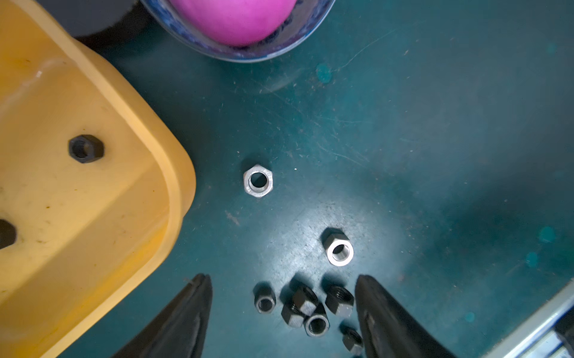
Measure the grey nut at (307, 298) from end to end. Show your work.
Real size: about 2.1 cm
Endpoints: (297, 309), (314, 292)
Size in the image = sqrt((314 - 297)^2 + (309 - 292)^2) = 24 px
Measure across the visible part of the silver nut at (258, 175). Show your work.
Real size: about 2.5 cm
Endpoints: (258, 164), (258, 197)
Size in the image = 197 - 164 = 33 px
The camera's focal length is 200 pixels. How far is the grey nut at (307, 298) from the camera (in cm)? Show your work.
Distance = focal length * real size / size in the image = 200 * 2.1 / 24 = 17.5 cm
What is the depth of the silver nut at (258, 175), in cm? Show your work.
Distance = focal length * real size / size in the image = 200 * 2.5 / 33 = 15.2 cm
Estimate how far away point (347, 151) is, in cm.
17.4
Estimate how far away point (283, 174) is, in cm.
17.2
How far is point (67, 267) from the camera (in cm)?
16.6
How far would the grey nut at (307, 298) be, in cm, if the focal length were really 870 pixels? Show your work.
Distance = focal length * real size / size in the image = 870 * 2.1 / 24 = 76.1 cm
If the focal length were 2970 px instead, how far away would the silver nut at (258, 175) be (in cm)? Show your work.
Distance = focal length * real size / size in the image = 2970 * 2.5 / 33 = 225.0 cm
